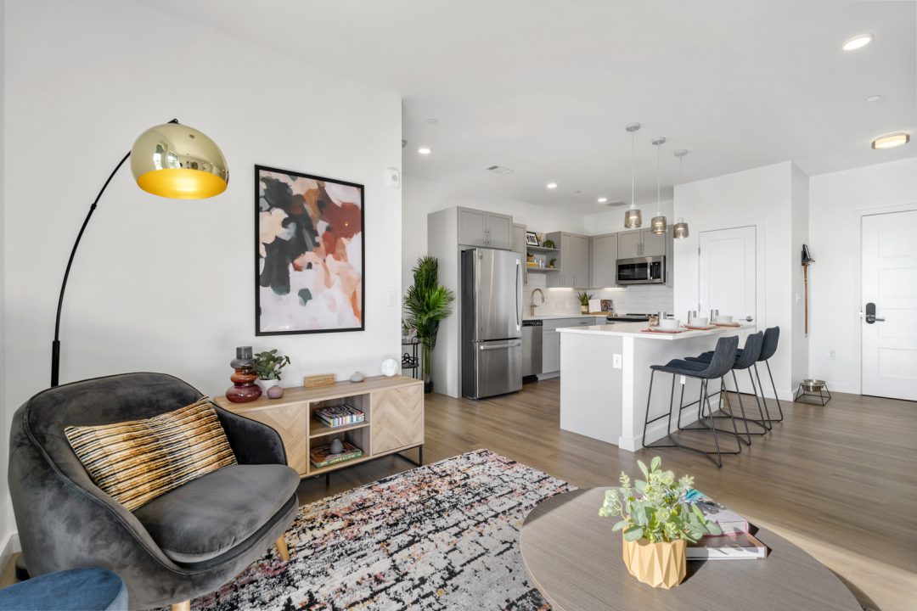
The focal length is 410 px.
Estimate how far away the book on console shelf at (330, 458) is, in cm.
268.0
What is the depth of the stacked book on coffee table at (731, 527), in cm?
132.5
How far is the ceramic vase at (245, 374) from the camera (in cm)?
239.5
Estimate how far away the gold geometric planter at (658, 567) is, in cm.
112.7
